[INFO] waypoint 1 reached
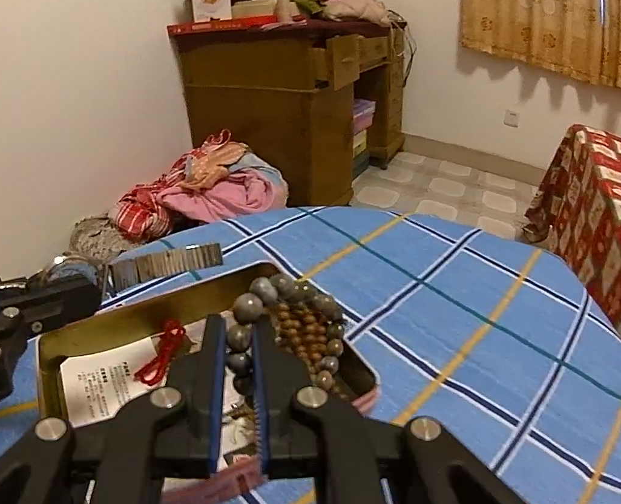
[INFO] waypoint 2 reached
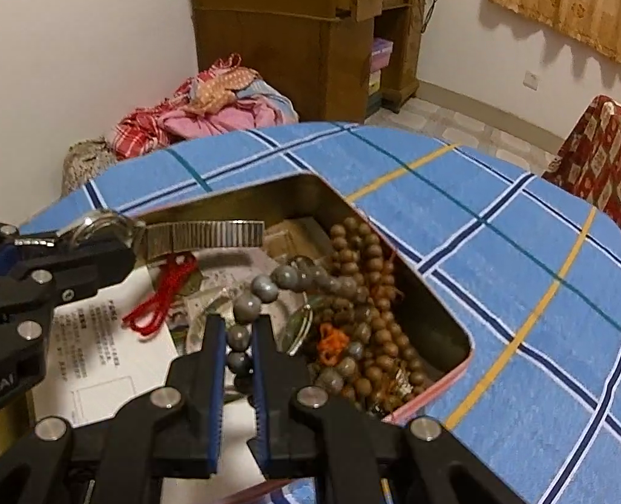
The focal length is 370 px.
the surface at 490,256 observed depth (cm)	25
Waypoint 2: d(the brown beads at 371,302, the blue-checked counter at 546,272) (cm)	17
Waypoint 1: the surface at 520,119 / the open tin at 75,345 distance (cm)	223
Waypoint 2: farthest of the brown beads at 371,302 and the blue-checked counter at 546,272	blue-checked counter
